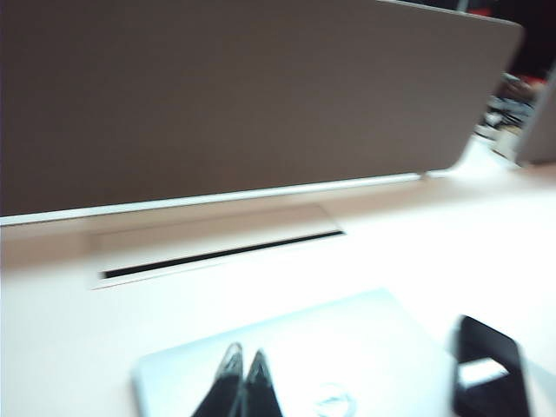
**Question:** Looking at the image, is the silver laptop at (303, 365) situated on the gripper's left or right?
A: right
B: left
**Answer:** A

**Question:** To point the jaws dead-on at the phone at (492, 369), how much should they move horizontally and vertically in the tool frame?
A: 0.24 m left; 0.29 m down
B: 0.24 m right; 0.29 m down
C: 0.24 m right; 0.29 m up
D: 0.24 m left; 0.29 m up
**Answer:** B

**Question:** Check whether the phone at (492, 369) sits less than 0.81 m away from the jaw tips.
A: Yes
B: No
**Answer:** A

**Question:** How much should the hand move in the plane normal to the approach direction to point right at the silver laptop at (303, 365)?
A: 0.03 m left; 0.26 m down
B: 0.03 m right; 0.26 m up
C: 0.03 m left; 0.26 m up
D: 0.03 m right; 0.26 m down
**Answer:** D

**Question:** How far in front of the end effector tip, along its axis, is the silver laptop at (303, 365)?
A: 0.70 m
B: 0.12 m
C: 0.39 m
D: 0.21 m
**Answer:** D

